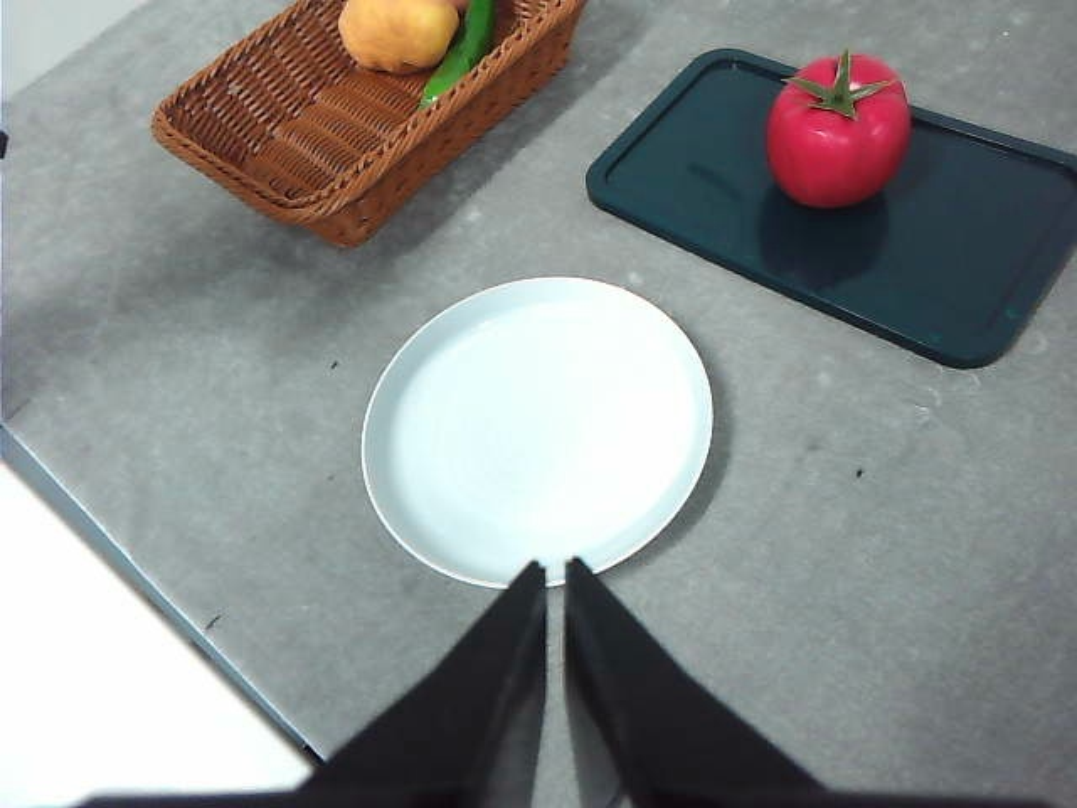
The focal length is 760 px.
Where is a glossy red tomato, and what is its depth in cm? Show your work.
Pixel: (837, 132)
Opposite edges: (838, 56), (838, 207)
Size in the image = 207 - 56 = 151 px
Physical size ~ 7.8 cm
Depth = focal length * physical size / size in the image = 760 * 7.8 / 151 = 39.3 cm
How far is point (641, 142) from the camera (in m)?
0.508
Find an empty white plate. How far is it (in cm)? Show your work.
Pixel: (535, 423)
Opposite edges: (361, 459), (712, 400)
Size in the image = sqrt((712 - 361)**2 + (459 - 400)**2) = 356 px
Physical size ~ 18.6 cm
Depth = focal length * physical size / size in the image = 760 * 18.6 / 356 = 39.7 cm
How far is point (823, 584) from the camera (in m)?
0.344
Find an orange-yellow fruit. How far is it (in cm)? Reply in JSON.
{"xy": [397, 29], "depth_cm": 52.1}
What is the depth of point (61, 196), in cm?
60.4
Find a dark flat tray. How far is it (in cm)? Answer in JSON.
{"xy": [944, 234], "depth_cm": 42.2}
